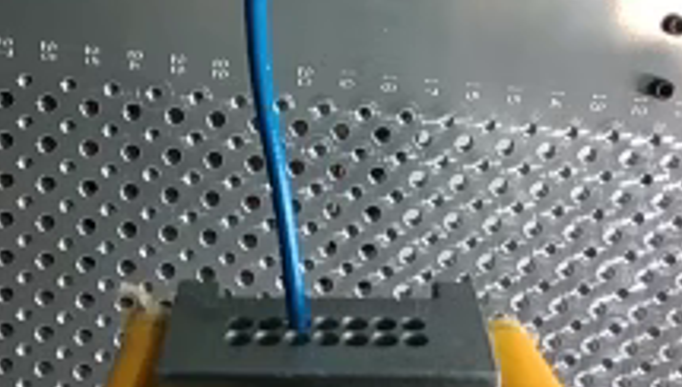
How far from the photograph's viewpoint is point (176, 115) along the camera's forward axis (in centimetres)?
45.5

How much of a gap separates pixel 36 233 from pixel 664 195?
30.9cm

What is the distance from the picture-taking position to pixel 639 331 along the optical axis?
49.4 centimetres

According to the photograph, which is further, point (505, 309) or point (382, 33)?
point (505, 309)

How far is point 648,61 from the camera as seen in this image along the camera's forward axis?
452 mm

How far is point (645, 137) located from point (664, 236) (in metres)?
0.052

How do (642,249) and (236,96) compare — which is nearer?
(236,96)

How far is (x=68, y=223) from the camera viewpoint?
466 mm

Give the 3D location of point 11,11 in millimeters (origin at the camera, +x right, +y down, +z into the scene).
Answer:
(-151, -83, 435)

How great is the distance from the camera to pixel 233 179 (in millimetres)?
467

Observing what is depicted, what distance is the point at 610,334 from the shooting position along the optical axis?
494 mm

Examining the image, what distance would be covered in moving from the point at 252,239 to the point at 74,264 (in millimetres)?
89

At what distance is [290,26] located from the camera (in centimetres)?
44.1

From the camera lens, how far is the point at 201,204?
46.6cm

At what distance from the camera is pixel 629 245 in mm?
479

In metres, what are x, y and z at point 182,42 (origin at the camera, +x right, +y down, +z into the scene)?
(-0.074, -0.070, 0.442)

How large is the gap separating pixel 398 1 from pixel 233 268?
153 millimetres

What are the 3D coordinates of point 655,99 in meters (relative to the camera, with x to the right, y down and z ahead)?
(0.148, -0.044, 0.457)

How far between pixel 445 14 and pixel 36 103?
19.6 cm

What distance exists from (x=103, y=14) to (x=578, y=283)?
0.267 m

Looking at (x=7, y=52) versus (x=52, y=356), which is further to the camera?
(x=52, y=356)
